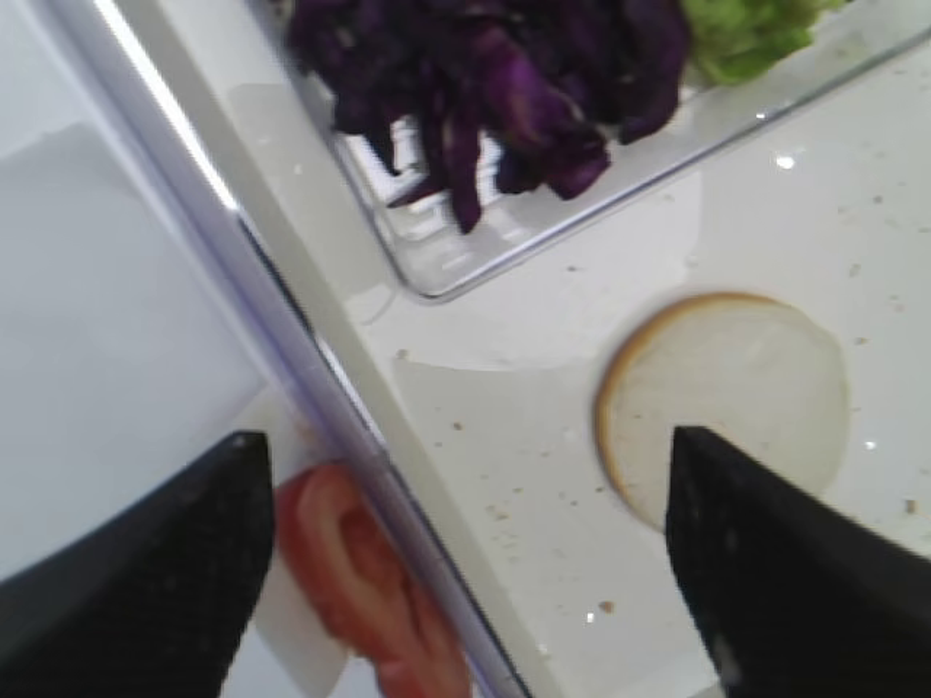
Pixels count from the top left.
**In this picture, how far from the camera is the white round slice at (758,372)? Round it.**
25 cm.

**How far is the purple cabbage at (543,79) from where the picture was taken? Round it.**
20 cm.

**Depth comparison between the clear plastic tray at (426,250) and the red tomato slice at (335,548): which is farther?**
The clear plastic tray.

